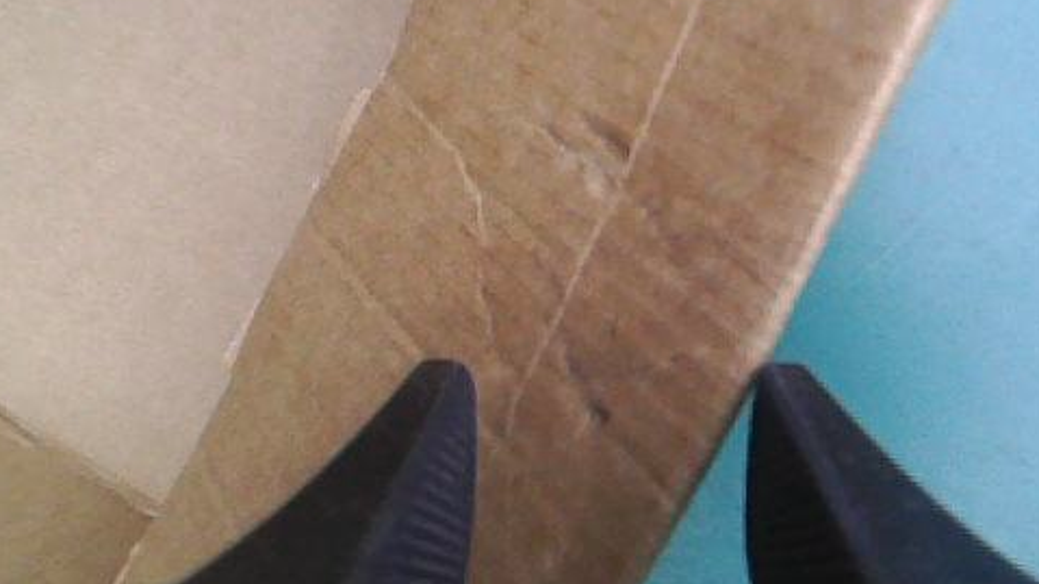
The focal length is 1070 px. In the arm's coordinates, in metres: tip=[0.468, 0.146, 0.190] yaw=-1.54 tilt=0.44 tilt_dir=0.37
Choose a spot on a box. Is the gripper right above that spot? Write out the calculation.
Box: pixel (684, 127)
Where the gripper would land: (615, 432)
Gap right in the image ~ 0.007 m
Gap up in the image ~ 0.037 m
Image right, in the arm's axes = (cos(yaw), sin(yaw)) = (cos(-1.54), sin(-1.54)) = (0.031, -1.000)
Image up, in the arm's axes = (-sin(yaw), cos(yaw)) = (1.000, 0.031)
Move = gap right * image right + gap up * image up = 0.007 * (0.031, -1.000) + 0.037 * (1.000, 0.031) = (0.037, -0.006) m
New position = tip + move = (0.468, 0.146) + (0.037, -0.006) = (0.505, 0.140) m
Length of the move = sqrt(0.037**2 + (-0.006)**2) = 0.037 m
Lined up (within 0.02 m)? 0.037 >= 0.02, so no
